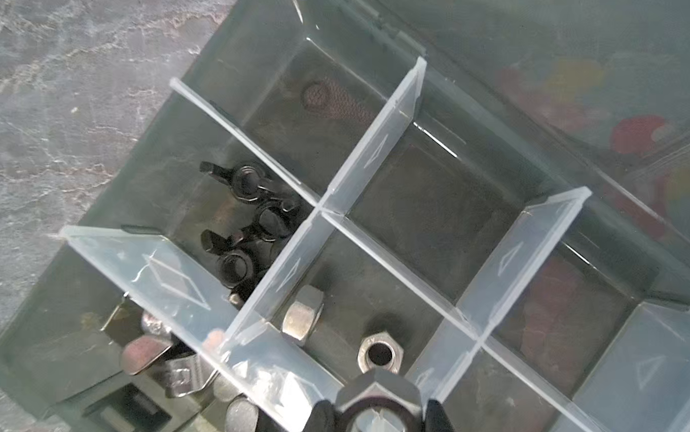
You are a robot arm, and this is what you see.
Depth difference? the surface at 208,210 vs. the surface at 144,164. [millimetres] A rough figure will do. 37
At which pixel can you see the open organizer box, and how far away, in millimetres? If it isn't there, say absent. 154,152, 153mm
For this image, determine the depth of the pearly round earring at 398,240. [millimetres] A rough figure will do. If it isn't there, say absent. absent
